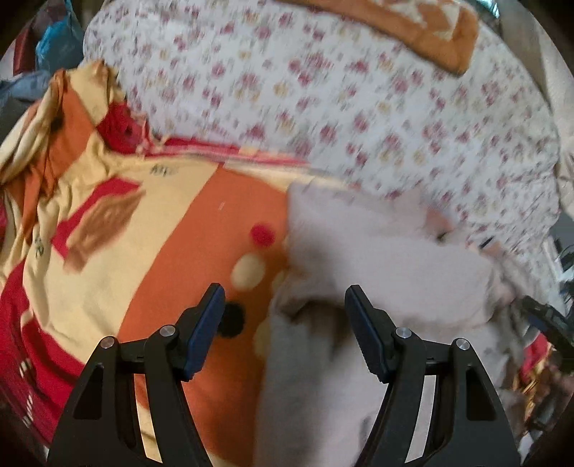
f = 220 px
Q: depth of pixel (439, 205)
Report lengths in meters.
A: I'd estimate 0.337 meters.
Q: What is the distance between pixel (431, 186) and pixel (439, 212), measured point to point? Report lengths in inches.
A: I get 2.0 inches.
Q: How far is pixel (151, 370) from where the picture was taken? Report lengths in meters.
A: About 0.052 meters.
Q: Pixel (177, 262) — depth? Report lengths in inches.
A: About 7.5 inches.
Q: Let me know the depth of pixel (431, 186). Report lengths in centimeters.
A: Its depth is about 32.9 centimeters.
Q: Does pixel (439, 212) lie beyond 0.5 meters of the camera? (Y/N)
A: N.
